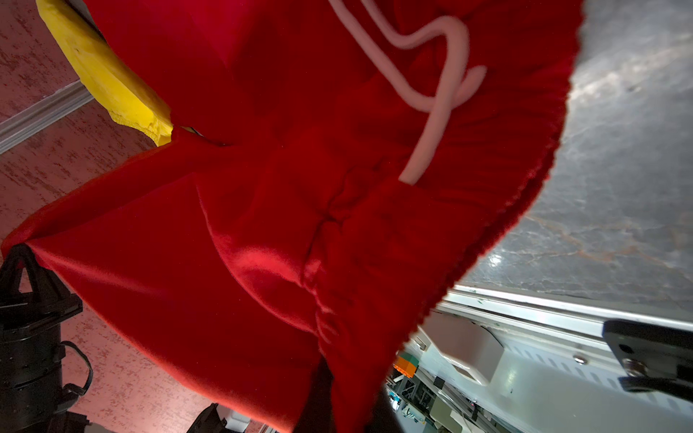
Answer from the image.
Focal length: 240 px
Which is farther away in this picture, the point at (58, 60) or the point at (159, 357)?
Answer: The point at (58, 60)
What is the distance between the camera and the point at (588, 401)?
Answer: Around 27.3 cm
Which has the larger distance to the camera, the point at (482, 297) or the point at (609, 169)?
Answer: The point at (482, 297)
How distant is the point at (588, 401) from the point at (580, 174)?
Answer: Around 31.3 cm
